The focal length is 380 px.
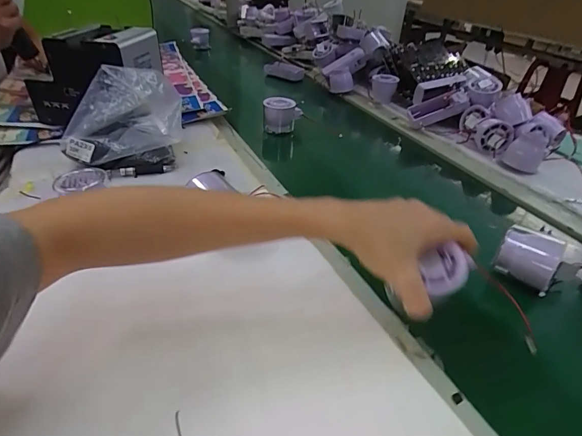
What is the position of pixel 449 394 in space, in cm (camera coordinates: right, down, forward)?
(12.4, 13.9, 29.7)

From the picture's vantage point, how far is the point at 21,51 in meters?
0.724

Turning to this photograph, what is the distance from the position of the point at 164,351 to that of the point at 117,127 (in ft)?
1.205

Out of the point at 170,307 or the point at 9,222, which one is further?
the point at 170,307

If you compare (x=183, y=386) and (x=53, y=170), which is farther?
(x=53, y=170)

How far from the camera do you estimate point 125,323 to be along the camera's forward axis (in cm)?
32.3

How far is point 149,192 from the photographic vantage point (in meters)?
0.276

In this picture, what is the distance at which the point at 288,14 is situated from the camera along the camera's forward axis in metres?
1.201

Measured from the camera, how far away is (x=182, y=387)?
288 millimetres

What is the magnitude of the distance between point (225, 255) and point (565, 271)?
0.363 m

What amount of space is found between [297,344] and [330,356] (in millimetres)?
29

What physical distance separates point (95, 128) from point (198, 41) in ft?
2.790

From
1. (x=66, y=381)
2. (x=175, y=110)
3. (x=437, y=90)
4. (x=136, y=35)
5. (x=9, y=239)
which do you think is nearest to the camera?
(x=9, y=239)

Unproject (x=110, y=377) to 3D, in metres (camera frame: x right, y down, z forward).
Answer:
(-0.136, 0.120, 0.285)

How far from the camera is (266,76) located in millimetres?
1032

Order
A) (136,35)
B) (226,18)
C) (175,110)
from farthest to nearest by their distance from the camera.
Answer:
(226,18)
(136,35)
(175,110)

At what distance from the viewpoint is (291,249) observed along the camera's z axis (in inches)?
15.32

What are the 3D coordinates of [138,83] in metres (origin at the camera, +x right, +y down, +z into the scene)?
(-0.222, -0.196, 0.552)

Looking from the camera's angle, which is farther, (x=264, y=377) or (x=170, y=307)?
(x=170, y=307)

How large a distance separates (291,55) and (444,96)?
525 millimetres

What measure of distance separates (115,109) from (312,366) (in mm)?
453

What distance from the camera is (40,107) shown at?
0.656 metres

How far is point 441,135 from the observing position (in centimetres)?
69.3
